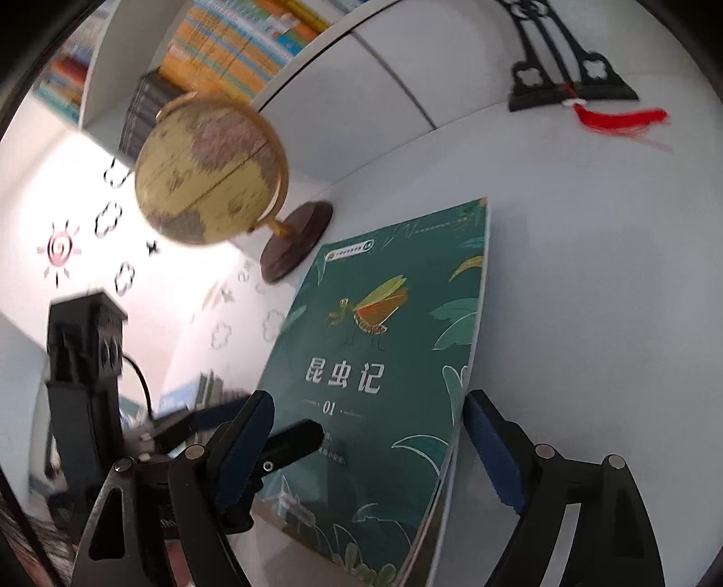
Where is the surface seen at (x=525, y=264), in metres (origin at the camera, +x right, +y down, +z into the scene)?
(0.085, -0.030, 0.129)

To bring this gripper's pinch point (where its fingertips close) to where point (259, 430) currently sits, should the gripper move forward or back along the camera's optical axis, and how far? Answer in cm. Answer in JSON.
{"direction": "back", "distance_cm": 4.1}

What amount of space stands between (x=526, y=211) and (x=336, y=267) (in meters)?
0.14

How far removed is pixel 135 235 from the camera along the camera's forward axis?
1.11 m

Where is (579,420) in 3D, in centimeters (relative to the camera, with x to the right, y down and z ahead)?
(8.4, 3.9, 8.0)

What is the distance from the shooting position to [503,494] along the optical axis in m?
0.06

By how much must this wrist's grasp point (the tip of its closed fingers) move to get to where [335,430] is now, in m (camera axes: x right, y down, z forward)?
(-0.016, 0.020, 0.005)

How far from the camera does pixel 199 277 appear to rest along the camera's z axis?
4.600 feet

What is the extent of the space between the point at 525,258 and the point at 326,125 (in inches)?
12.10

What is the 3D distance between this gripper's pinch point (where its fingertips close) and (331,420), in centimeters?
2.7

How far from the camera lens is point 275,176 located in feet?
0.83

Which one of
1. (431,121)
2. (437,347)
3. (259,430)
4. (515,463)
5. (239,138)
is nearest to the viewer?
(515,463)

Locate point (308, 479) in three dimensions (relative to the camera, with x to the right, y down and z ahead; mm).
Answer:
(-31, 85, 130)

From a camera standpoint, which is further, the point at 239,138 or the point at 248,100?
the point at 248,100

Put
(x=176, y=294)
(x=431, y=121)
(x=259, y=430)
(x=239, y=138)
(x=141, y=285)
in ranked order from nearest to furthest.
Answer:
1. (x=259, y=430)
2. (x=239, y=138)
3. (x=431, y=121)
4. (x=141, y=285)
5. (x=176, y=294)

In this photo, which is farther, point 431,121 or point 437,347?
point 431,121

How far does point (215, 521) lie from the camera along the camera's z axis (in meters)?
0.04

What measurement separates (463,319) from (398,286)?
0.05 meters

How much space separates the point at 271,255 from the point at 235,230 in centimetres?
7.5

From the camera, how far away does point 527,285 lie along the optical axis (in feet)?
0.41

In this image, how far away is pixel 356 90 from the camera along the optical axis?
0.807 ft

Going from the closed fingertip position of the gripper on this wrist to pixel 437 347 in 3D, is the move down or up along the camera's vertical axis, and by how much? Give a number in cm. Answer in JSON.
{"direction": "up", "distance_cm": 2.4}

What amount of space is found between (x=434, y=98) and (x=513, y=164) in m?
0.16

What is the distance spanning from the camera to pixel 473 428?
0.304ft

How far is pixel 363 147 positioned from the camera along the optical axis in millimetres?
319

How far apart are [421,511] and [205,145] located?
300mm

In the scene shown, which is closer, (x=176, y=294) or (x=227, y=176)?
(x=227, y=176)
